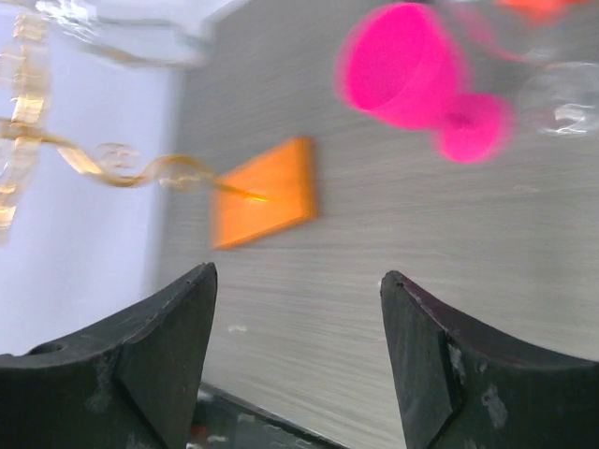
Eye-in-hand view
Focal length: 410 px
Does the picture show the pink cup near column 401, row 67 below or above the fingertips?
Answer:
Above.
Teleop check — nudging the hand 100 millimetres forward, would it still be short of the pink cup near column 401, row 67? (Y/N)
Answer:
Y.
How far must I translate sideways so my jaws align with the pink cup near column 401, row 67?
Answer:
Right 0.081 metres.
